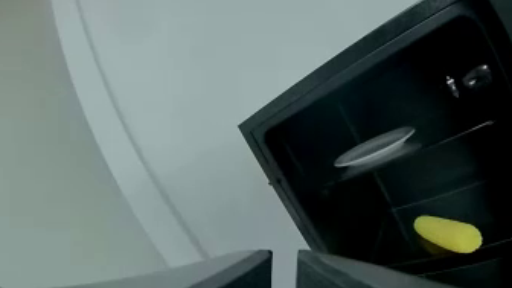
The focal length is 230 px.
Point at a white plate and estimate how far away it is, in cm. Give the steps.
Location: (378, 147)
Endpoints: (337, 165), (414, 132)
Size in pixels = sqrt((414 - 337)^2 + (165 - 132)^2) = 84 px
Real size: about 16.1 cm
Distance = focal length * real size / size in pixels = 230 * 16.1 / 84 = 44.1 cm
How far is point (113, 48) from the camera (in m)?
0.63
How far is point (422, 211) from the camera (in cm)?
56.9
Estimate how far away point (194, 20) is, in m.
0.76
